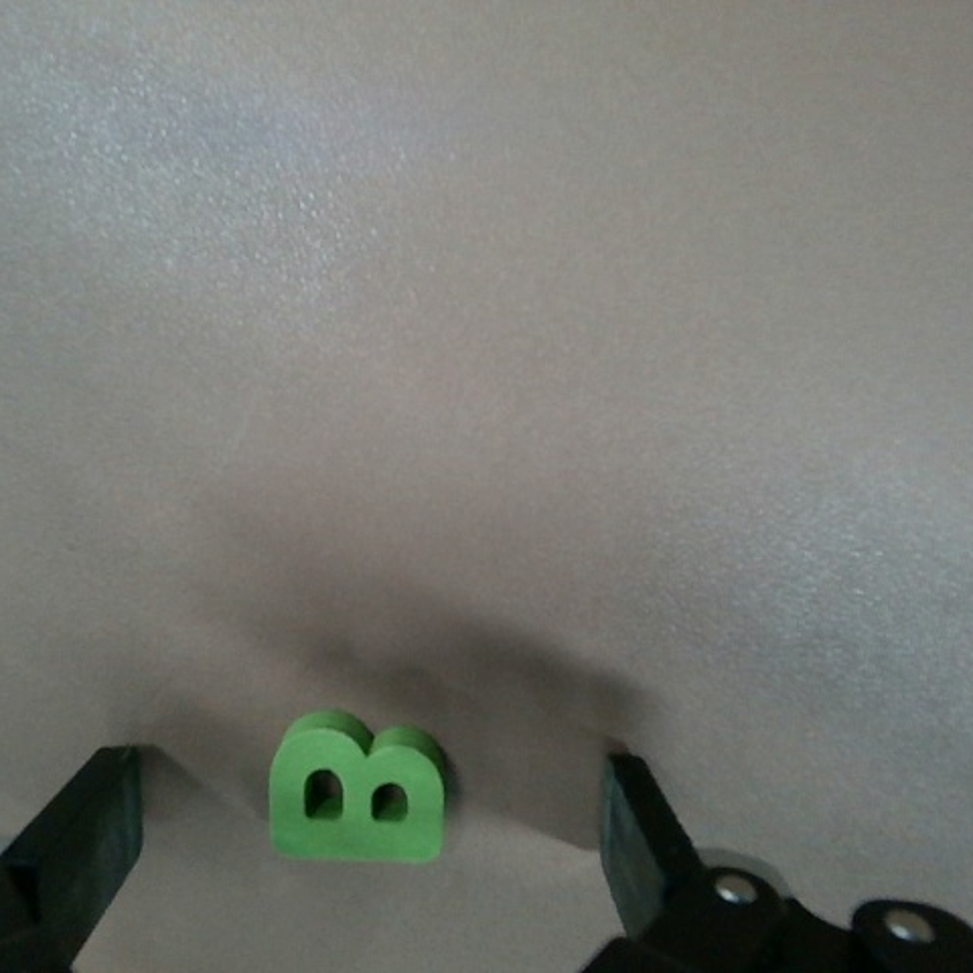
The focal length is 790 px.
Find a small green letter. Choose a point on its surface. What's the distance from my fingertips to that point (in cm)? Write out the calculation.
Where the fingertips would meet: pixel (372, 792), depth ≈ 16.4 cm
Small green letter: pixel (359, 795), depth ≈ 13.8 cm
Forward = object depth − fingertip depth = 13.8 − 16.4 = -2.6 cm
Right of the fingertips ≈ -0.1 cm
Down from the fingertips ≈ -0.9 cm
Straight-line distance = √(forward² + right² + down²) = √((-2.6)² + (-0.1)² + (-0.9)²) = 2.8 cm
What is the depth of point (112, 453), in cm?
14.0
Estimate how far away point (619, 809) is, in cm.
13.5
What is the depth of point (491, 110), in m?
0.131
